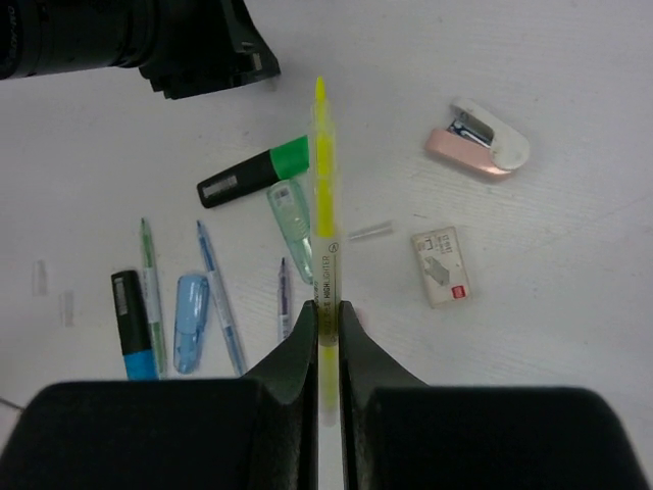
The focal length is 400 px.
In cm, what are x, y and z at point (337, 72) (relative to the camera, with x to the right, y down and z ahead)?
(0.2, -14.1, 31.7)

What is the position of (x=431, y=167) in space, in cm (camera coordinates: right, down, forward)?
(7.2, -6.2, 30.0)

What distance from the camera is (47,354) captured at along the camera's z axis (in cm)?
38.8

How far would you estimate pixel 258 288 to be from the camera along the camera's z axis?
0.334 meters

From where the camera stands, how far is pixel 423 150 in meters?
0.302

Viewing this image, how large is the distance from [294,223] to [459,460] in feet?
0.944

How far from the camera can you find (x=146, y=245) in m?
0.357

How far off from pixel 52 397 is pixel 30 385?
1.544 feet

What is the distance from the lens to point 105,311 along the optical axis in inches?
14.61

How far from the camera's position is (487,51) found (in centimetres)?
29.0

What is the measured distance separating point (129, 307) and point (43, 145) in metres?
0.190

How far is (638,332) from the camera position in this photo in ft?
0.879

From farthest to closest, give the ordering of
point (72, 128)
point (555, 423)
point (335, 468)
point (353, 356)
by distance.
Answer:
1. point (72, 128)
2. point (335, 468)
3. point (353, 356)
4. point (555, 423)

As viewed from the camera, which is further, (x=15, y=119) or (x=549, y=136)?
(x=15, y=119)

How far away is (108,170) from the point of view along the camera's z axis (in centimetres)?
37.0

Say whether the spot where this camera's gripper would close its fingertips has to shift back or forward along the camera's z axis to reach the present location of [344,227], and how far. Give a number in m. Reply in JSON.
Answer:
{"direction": "forward", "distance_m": 0.167}

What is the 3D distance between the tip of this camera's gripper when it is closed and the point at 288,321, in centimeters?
18.4

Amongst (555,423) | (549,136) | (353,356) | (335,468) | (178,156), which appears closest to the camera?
(555,423)

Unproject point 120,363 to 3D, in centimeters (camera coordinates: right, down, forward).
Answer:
(-19.7, 10.4, 36.7)

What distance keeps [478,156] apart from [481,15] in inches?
4.38

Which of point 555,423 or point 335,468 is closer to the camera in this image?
point 555,423

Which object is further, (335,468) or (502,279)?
(335,468)

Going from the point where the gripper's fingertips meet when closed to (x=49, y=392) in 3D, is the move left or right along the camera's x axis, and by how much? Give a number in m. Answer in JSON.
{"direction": "left", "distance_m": 0.023}

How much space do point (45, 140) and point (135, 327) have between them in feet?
0.688

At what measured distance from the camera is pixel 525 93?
284mm

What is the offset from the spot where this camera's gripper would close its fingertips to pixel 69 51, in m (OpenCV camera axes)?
(-0.105, -0.098, 0.011)

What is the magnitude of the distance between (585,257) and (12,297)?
51.4 cm
